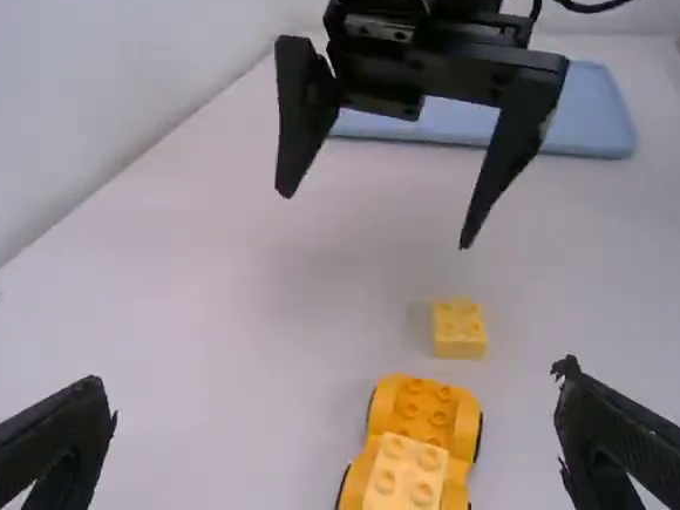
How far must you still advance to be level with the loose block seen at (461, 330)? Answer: 16.7 cm.
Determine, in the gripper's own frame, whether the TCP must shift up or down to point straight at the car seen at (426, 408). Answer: Down.
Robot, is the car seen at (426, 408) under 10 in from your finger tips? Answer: Yes.
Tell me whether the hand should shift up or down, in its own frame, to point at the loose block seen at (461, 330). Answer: Down.
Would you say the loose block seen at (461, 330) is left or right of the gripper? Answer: Right.
